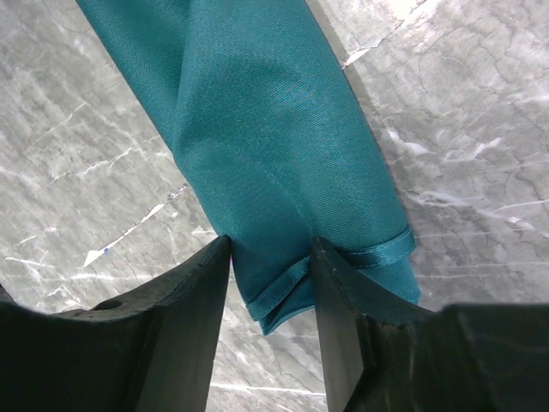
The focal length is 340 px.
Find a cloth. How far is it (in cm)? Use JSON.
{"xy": [238, 81], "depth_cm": 12.3}
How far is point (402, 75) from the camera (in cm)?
12.2
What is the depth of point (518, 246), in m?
0.13
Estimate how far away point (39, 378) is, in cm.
4.1
